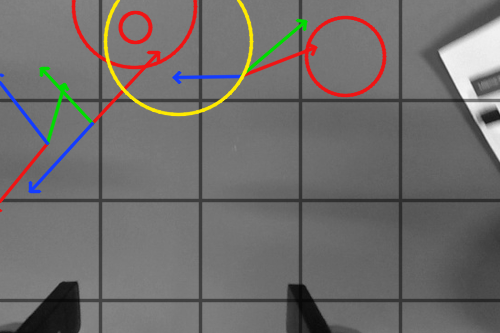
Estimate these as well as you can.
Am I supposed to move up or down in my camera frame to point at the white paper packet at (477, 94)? up
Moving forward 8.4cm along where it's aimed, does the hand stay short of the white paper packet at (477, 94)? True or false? true
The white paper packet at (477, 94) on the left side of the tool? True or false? false
